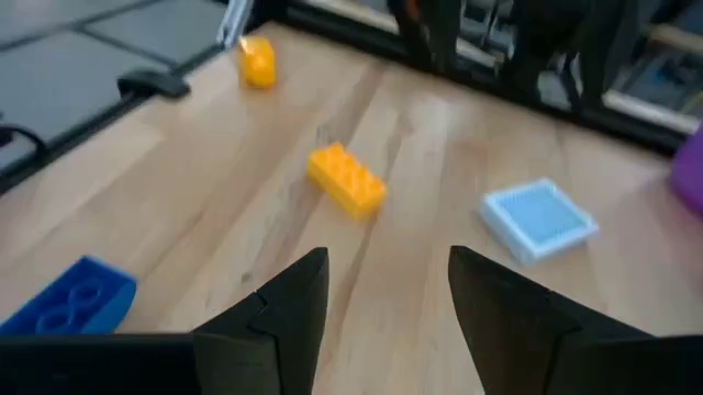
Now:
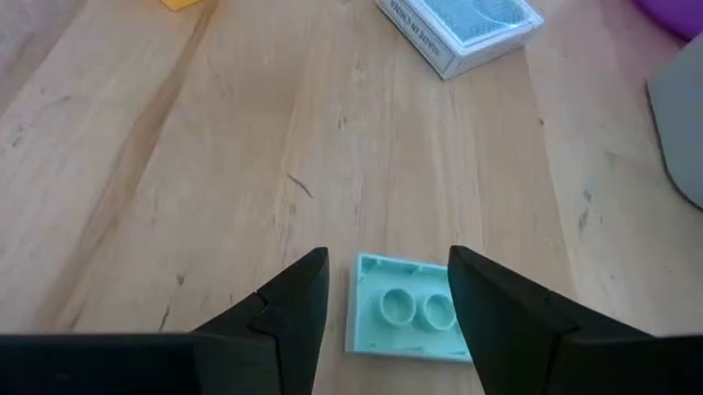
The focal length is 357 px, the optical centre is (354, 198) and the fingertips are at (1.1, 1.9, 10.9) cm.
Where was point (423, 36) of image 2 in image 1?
[508, 238]
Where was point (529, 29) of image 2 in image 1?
[589, 233]
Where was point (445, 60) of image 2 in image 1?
[524, 255]
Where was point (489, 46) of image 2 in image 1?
[557, 245]
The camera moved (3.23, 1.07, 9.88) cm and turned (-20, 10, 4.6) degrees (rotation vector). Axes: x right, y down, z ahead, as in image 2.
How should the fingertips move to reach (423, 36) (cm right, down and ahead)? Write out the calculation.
Same point in image 1: (508, 238)
Lens distortion: small
Without the rotation = (508, 238) rotated by (20, -10, -4.6) degrees = (439, 103)
Shift in y = 103 - 36 = 67 px
Pixels from centre = 103 - 198 = -95 px
Depth = (focal length * move down - pixels from centre * move ahead) / shift = (357 * 1.07 - (-95) * 9.88) / 67 = (381.99 - (-938.6)) / 67 = 1320.59 / 67 = 19.7 cm
Right of the camera = (x - centre x) * depth / focal length = (423 - 354) * 19.7 / 357 = 3.8 cm
Down from the camera = (y - centre y) * depth / focal length = (36 - 198) * 19.7 / 357 = -8.9 cm
Offset = (right, down, depth) - fingertips = (3.8, -8.9, 19.7) - (1.1, 1.9, 10.9) = (2.7, -10.8, 8.8) cm
Would closing now pinch that exact spot? no
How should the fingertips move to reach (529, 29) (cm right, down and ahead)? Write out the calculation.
Same point in image 1: (589, 233)
Lens distortion: small
Without the rotation = (589, 233) rotated by (20, -10, -4.6) degrees = (511, 93)
Shift in y = 93 - 29 = 64 px
Pixels from centre = 93 - 198 = -105 px
Depth = (focal length * move down - pixels from centre * move ahead) / shift = (357 * 1.07 - (-105) * 9.88) / 64 = (381.99 - (-1037.4)) / 64 = 1419.39 / 64 = 22.2 cm
Right of the camera ≈ 11.1 cm
Down from the camera ≈ -10.7 cm
Offset = (right, down, depth) - fingertips = (11.1, -10.7, 22.2) - (1.1, 1.9, 10.9) = (10.0, -12.6, 11.3) cm
Would closing now pinch that exact spot? no
